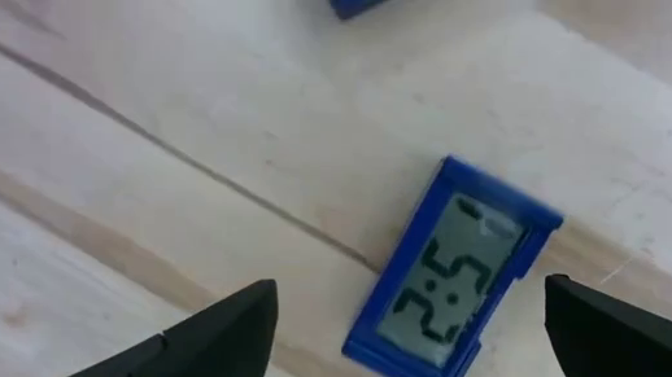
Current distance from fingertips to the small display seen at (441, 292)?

0.016m

